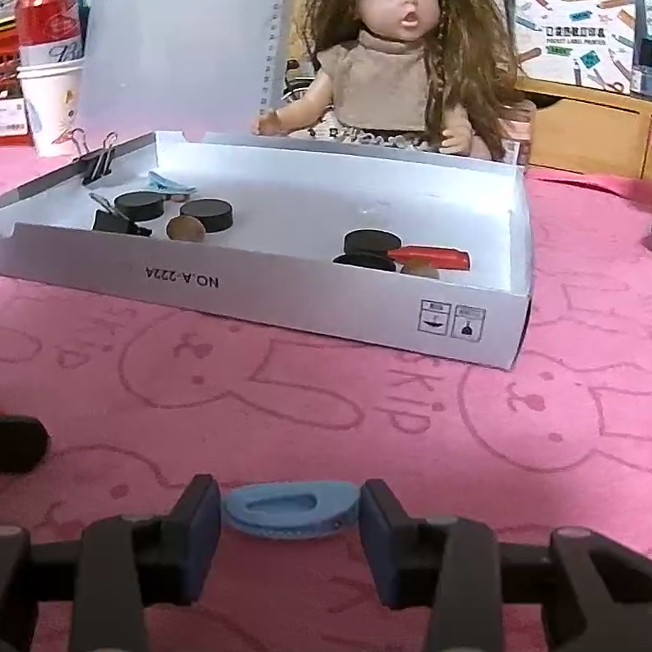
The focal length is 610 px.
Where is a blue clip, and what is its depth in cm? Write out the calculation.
Pixel: (311, 507)
Opposite edges: (291, 483), (293, 540)
Span in the image = sqrt((293 - 291)^2 + (540 - 483)^2) = 57 px
Real span: about 1.6 cm
Depth = focal length * real span / span in the image = 610 * 1.6 / 57 = 17.1 cm
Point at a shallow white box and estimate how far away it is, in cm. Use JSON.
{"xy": [297, 194], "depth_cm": 43.1}
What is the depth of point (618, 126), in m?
0.49
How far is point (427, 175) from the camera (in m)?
0.43
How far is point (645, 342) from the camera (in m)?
0.27
